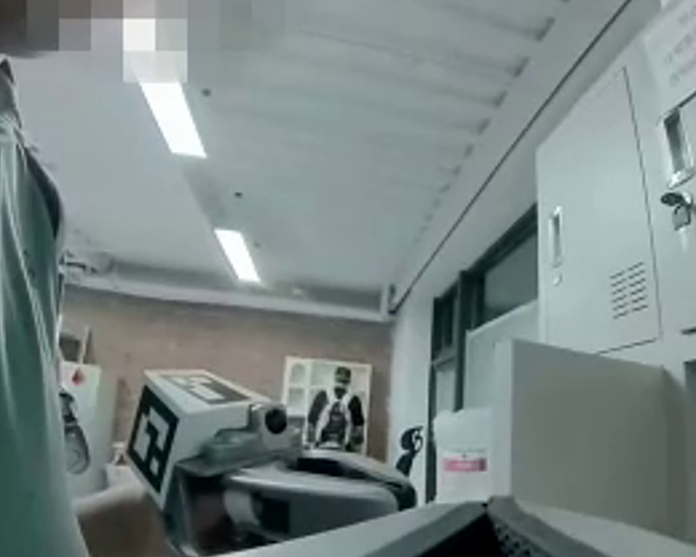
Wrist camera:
Q1. Of the spot at pixel [606, 207] and the spot at pixel [670, 183], is the latter farther from the camera? (Y/N)
A1. N.

Q2. Checking: how far is the spot at pixel [606, 207] from the spot at pixel [568, 22]?
A2. 4.3 ft.

Q3. Give the depth of the spot at pixel [480, 4] relative to the camera.
A3. 4.6 ft.

Q4. Find the distance between the spot at pixel [274, 330] and the camera.
A4. 16.5 ft.

